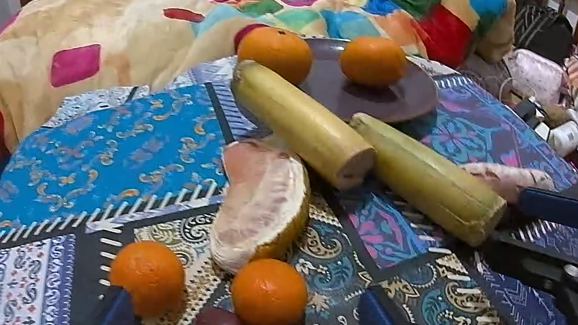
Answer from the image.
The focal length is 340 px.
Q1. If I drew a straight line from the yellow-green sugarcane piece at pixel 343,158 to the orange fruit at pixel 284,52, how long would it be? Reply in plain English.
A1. They're about 128 millimetres apart.

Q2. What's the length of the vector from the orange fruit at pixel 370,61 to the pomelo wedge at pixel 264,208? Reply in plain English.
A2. Somewhere around 185 millimetres.

